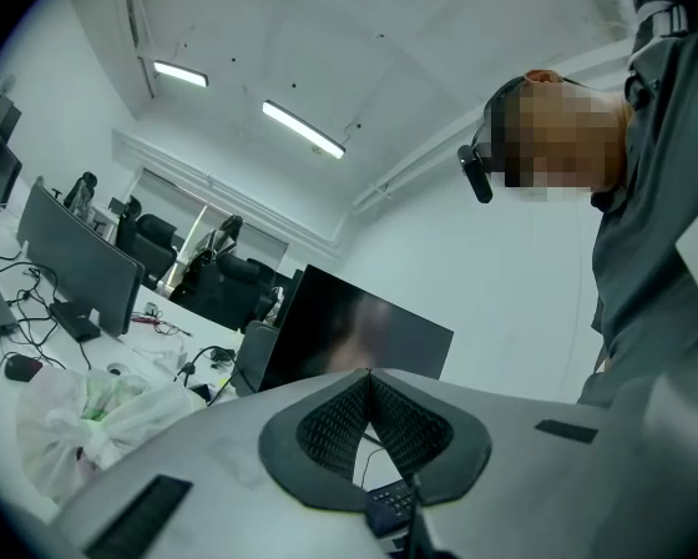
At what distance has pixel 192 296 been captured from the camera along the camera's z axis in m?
1.26

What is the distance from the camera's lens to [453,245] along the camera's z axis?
1380 mm

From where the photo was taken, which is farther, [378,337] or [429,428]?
[378,337]

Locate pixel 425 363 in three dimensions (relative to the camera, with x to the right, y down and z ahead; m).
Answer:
(0.265, 0.298, 0.596)

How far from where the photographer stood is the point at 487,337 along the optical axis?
0.88 metres

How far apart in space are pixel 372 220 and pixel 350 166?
36.31 inches

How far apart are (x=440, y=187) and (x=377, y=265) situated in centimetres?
116.1

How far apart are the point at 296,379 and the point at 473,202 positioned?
68.45 inches

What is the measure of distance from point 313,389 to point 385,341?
485 mm

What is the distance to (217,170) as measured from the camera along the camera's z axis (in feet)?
7.98

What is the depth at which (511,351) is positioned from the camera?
73.1 cm

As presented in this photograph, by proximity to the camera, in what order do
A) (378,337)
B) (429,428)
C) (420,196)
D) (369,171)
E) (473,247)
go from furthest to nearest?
(369,171) → (420,196) → (473,247) → (378,337) → (429,428)

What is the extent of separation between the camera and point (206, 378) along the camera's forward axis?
19.17 inches

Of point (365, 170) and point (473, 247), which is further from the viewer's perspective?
point (365, 170)

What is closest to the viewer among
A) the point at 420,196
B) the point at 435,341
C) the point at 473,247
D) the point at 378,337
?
the point at 378,337

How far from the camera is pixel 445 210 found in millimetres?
1603

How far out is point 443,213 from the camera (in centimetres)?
161.3

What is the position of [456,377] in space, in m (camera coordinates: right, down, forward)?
(0.627, 0.584, 0.935)

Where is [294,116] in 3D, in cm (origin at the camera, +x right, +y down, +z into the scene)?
(-62.6, -178.0, 165.3)

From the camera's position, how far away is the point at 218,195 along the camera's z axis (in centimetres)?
261.6

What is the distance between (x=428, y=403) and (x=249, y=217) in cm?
343.9

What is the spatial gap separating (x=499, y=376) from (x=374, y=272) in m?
1.69

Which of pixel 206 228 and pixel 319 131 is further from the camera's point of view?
pixel 206 228
